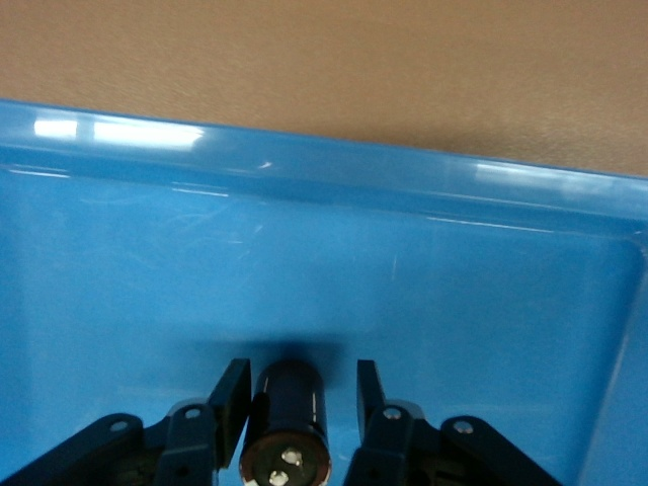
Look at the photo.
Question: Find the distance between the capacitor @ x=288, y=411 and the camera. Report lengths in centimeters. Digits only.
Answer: 12.6

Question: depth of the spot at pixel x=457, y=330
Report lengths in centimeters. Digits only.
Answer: 16.9

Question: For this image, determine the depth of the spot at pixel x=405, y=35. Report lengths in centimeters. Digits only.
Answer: 14.2

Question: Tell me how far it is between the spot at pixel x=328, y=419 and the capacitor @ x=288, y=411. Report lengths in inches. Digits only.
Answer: 2.2

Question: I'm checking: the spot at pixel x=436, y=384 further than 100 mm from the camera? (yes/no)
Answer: Yes.

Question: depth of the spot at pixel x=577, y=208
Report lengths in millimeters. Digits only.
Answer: 132

